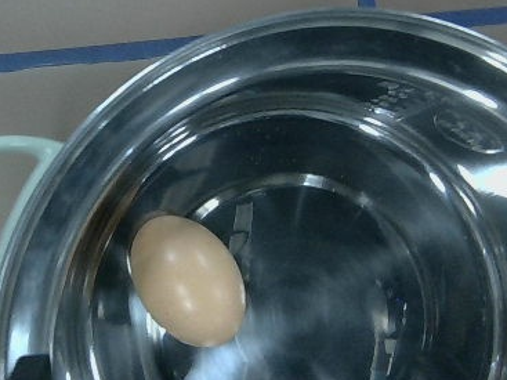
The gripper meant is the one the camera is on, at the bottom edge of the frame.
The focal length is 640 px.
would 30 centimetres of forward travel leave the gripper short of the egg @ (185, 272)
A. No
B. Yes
A. No
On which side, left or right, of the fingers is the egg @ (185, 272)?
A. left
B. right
A. left
